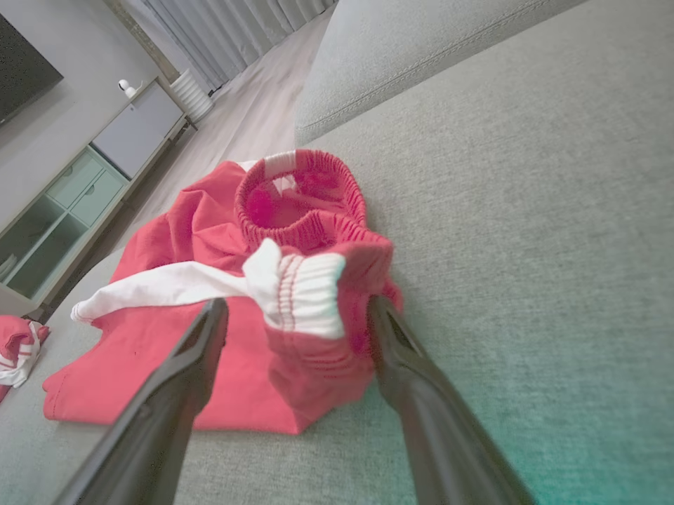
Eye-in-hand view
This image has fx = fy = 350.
Comparing the spot at pixel (407, 213) and the garment at (307, 295), the smaller distance from the camera belongs to the garment at (307, 295).
From the viewpoint, the spot at pixel (216, 113) is farther than the spot at pixel (229, 479) by approximately 272.1 cm.
The nearer to the camera, of the spot at pixel (380, 324) and the spot at pixel (175, 290), is the spot at pixel (380, 324).
